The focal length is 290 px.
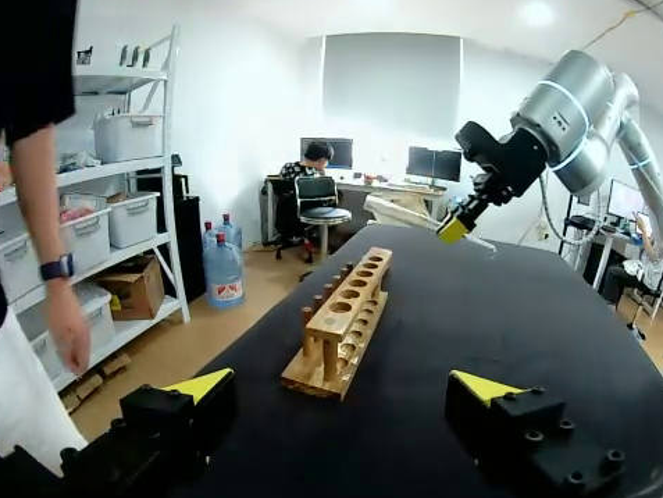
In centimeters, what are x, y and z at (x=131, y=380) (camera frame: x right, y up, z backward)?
(-100.9, -63.3, -110.2)

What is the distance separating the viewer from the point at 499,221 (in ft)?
8.632

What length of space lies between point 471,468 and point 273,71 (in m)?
3.218

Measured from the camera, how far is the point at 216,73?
1982 mm

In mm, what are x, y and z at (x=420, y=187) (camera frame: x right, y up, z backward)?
(791, 562, -2505)

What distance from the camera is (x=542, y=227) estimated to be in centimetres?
244.6

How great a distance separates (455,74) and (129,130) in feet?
8.870

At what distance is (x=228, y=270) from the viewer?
179.2 centimetres

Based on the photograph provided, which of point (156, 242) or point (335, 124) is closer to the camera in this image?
point (156, 242)

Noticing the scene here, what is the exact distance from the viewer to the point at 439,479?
170 mm

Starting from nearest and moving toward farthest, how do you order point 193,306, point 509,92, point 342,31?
point 193,306 < point 509,92 < point 342,31

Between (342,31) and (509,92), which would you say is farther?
(342,31)

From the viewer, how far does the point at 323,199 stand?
2.185 meters

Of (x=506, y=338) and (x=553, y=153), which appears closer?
(x=553, y=153)

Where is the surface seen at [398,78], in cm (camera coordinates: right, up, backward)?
(65.0, 172.1, -253.5)

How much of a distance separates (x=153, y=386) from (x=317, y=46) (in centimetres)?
344.2

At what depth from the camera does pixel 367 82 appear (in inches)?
105.25

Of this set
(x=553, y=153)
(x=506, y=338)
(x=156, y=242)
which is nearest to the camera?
(x=553, y=153)

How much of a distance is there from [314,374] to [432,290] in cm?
32.2

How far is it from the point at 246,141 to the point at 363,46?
62.29 inches

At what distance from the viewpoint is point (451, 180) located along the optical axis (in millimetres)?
2541

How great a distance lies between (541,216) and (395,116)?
1.808 meters

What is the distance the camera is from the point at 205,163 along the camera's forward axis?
2184 millimetres
